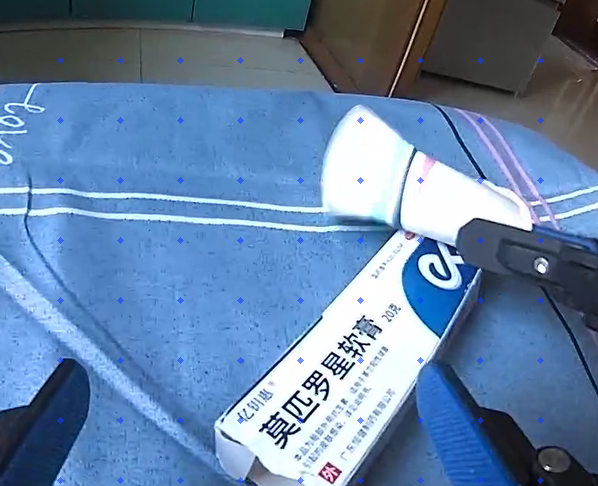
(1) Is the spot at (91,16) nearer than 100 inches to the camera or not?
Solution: Yes.
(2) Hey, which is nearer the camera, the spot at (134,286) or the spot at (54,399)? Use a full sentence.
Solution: Looking at the spot at (134,286) and the spot at (54,399), the camera sits closer to the spot at (54,399).
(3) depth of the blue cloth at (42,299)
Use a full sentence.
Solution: The blue cloth at (42,299) has a depth from the camera of 6.1 inches.
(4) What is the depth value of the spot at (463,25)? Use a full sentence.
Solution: Along the camera's viewing axis, the spot at (463,25) is 60.8 inches out.
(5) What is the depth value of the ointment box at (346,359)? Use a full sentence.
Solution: The ointment box at (346,359) appears at a camera distance of 5.9 inches.
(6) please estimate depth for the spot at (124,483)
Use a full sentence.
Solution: From where the picture was taken, the spot at (124,483) is about 4.8 inches away.
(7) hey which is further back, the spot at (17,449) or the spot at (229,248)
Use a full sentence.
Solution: Looking at the spot at (17,449) and the spot at (229,248), the one further back is the spot at (229,248).
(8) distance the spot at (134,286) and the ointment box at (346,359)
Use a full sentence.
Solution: The direct distance between the spot at (134,286) and the ointment box at (346,359) works out to 3.4 inches.
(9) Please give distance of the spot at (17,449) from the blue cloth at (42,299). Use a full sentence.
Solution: Going straight from the spot at (17,449) to the blue cloth at (42,299) covers 3.9 inches.
